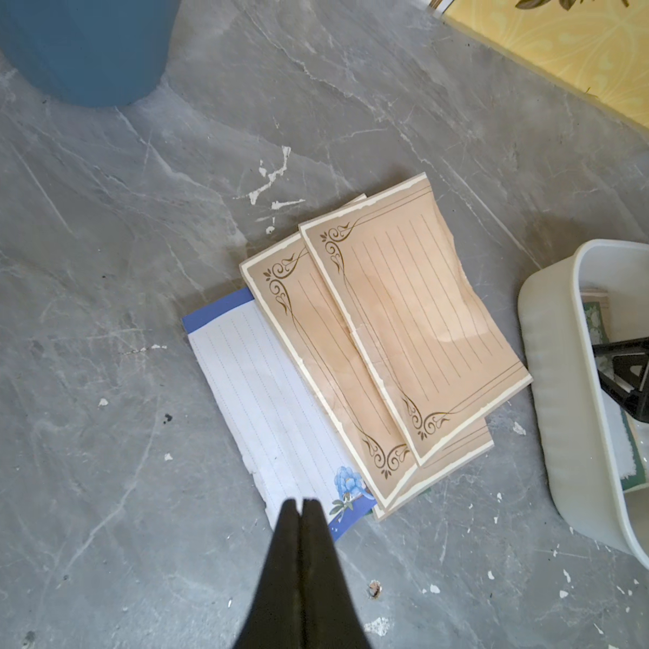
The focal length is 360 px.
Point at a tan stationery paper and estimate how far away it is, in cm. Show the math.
Pixel: (445, 368)
Edges: (359, 201), (474, 421)
Size in pixels = sqrt((474 - 359)^2 + (421 - 201)^2) = 248 px
Actual size: about 18.3 cm
Distance = focal length * actual size / size in pixels = 360 * 18.3 / 248 = 26.6 cm
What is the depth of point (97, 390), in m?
0.214
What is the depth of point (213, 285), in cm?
25.0
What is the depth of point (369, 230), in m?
0.290
